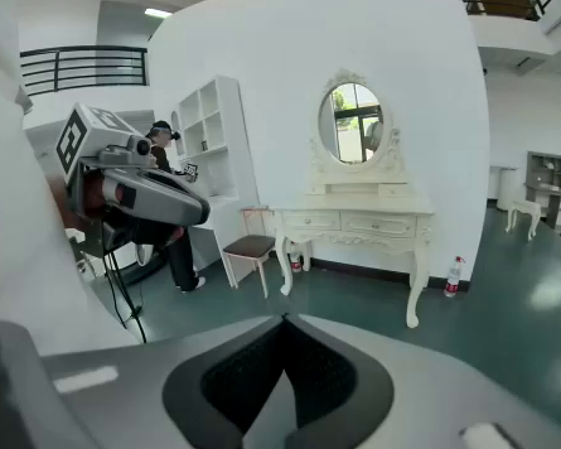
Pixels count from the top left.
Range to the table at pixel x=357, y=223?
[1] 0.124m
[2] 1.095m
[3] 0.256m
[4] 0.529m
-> [2]
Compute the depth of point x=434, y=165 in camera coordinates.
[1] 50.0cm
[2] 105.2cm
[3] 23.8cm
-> [2]
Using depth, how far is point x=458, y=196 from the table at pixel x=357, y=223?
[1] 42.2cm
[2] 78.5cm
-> [2]
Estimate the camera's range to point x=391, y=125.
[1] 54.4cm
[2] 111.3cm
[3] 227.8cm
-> [2]
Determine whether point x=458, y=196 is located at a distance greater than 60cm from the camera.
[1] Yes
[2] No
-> [1]
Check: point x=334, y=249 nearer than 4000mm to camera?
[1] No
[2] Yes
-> [2]
